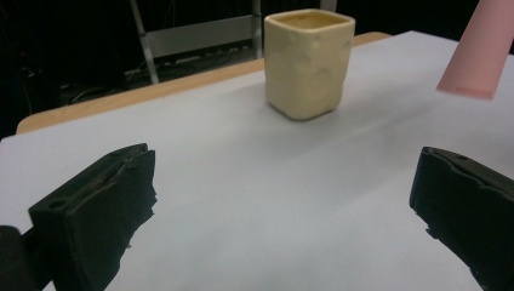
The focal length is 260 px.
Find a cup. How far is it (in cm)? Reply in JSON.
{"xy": [309, 33], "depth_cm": 26.1}
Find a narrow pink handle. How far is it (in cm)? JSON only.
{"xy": [469, 79], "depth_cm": 16.8}
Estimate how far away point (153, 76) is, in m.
1.62
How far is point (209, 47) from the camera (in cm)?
183.3
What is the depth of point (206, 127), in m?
0.33
